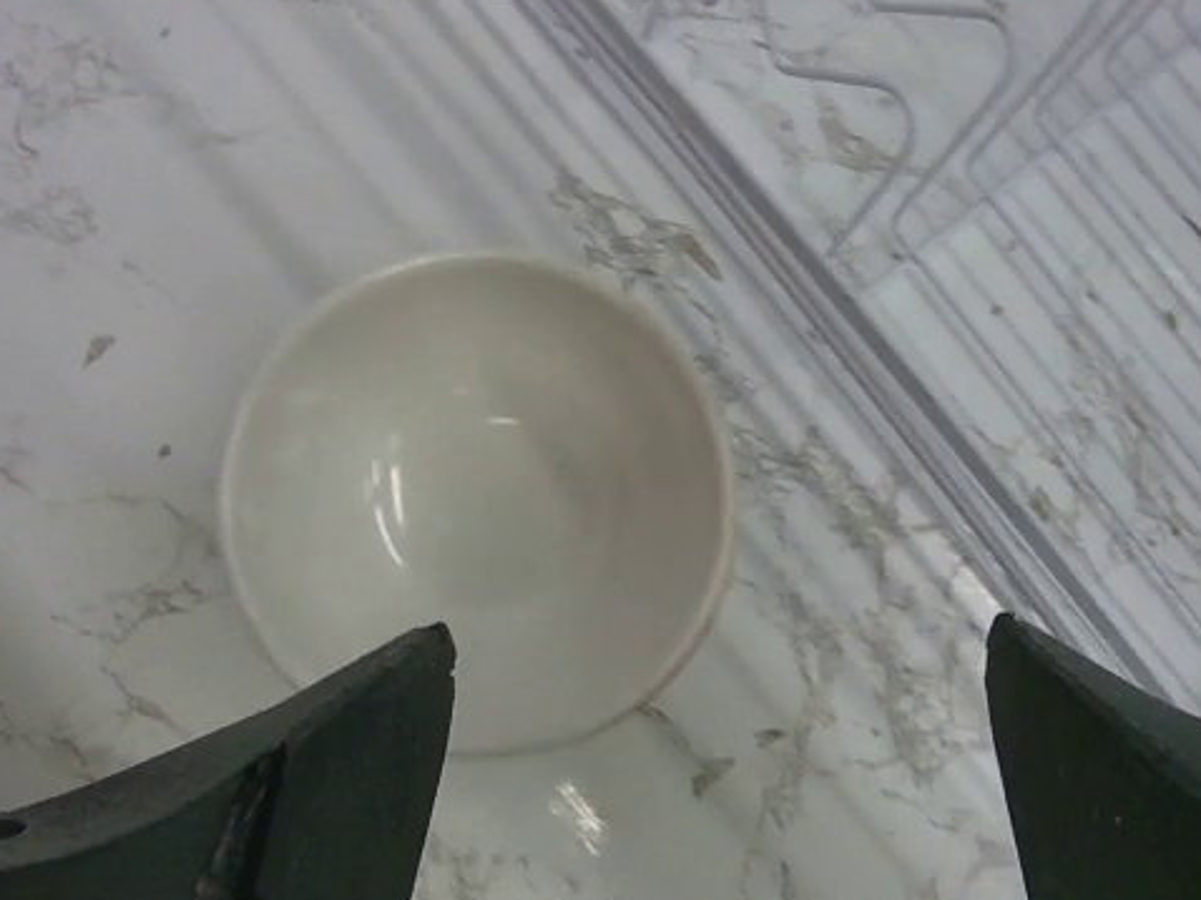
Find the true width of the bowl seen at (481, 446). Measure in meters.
0.118 m
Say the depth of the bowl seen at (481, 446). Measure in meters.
0.304 m
